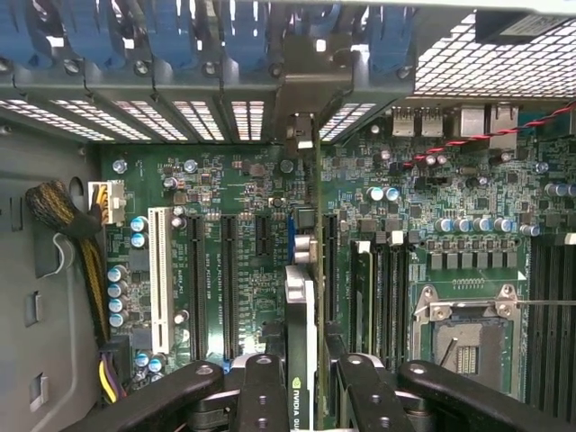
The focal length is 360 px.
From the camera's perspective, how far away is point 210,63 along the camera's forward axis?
0.354 ft

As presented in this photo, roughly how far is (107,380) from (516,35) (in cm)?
23.0

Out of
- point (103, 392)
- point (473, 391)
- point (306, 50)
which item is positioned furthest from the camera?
point (103, 392)

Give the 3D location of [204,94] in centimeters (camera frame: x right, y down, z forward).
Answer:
(-2.7, -4.2, 11.6)

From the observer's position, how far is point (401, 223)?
23.0 centimetres

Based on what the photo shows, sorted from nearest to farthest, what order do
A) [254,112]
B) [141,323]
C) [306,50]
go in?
1. [306,50]
2. [254,112]
3. [141,323]

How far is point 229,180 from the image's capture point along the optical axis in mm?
221

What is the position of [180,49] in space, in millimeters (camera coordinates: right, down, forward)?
(-30, -48, 98)

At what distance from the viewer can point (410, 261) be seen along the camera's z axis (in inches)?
9.17

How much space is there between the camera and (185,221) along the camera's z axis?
0.218 meters

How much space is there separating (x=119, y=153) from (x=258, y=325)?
0.137 meters

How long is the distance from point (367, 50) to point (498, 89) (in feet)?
0.360

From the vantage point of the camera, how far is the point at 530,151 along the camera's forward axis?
237 mm

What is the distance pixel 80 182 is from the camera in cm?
20.3

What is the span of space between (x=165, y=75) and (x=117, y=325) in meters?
0.164

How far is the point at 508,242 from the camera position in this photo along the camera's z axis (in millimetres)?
238

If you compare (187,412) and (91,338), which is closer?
(187,412)

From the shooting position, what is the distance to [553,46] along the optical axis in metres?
0.131

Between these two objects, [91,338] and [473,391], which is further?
[91,338]

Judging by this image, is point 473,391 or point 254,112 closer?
point 473,391

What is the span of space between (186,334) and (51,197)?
11.6 centimetres

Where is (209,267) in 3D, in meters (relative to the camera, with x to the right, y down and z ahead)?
(-0.049, 0.030, 0.223)

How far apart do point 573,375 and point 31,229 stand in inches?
13.59
